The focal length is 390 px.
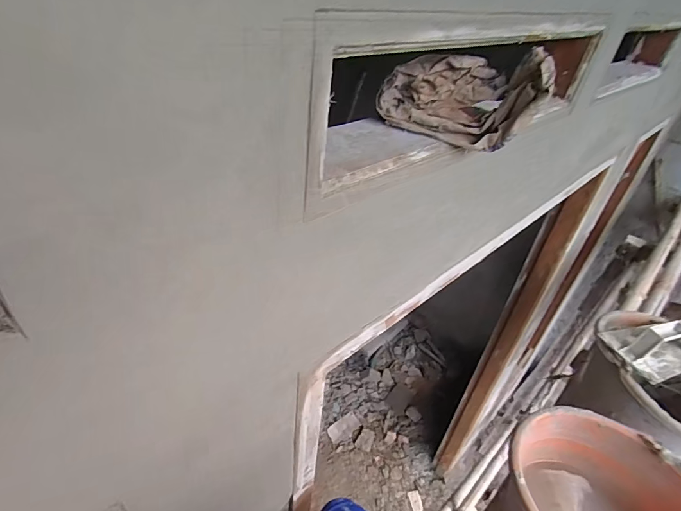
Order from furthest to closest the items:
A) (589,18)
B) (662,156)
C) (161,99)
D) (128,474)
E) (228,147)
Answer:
(662,156)
(589,18)
(128,474)
(228,147)
(161,99)

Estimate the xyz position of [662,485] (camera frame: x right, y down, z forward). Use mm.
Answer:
(463, 330, 562)

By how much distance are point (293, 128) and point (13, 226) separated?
0.551 ft

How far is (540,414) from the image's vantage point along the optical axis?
0.62 metres

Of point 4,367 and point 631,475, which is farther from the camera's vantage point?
point 631,475

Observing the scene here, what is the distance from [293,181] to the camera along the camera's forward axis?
0.30m

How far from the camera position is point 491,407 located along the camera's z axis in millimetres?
2360

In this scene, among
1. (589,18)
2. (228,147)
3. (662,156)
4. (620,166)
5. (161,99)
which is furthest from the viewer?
(662,156)

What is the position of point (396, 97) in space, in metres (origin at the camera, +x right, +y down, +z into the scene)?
(0.065, -0.181, 0.450)

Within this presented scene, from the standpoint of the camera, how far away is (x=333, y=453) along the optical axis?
2413mm

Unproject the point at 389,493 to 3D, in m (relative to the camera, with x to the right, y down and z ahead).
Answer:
(0.285, 1.368, 2.258)

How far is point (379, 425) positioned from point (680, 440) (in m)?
2.08

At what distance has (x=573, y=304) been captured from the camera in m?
2.27

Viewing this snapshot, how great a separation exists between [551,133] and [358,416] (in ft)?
7.58

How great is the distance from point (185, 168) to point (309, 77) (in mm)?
102

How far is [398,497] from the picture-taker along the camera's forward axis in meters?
2.24

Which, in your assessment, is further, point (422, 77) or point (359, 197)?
point (422, 77)

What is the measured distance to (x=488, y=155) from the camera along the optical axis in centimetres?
53.2

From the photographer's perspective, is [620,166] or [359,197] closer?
[359,197]

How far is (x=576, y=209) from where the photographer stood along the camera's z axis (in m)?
1.29

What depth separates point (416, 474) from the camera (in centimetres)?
232.6

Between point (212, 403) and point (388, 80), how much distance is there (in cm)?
38.3

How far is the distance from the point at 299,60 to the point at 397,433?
2.59m
